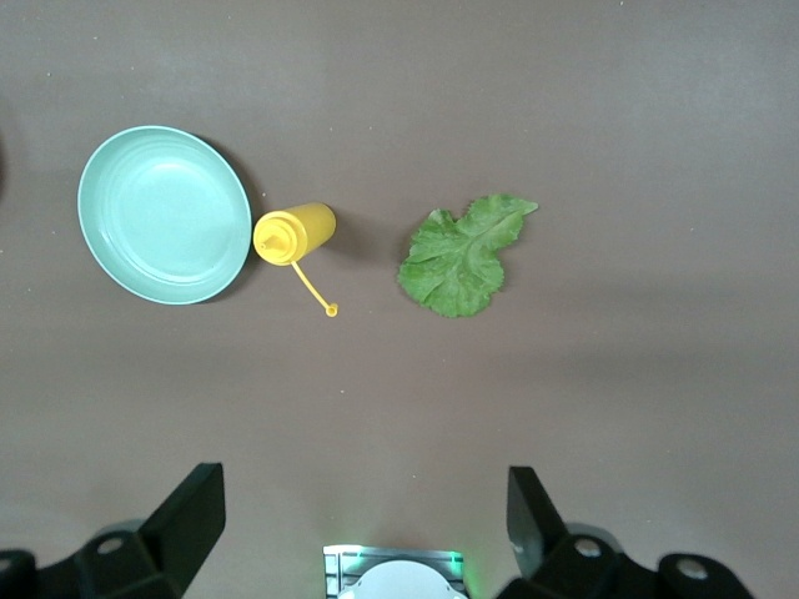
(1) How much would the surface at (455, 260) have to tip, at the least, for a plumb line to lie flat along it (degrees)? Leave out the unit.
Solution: 83
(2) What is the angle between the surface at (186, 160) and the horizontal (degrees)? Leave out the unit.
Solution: 12
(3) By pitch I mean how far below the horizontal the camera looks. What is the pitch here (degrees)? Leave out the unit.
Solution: 74
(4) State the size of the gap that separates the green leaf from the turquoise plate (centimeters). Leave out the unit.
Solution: 16.8
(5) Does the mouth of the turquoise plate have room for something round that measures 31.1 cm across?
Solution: no
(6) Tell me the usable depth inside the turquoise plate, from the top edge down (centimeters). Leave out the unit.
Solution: 2.0
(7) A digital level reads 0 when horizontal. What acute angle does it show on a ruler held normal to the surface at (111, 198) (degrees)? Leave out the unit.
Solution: 72
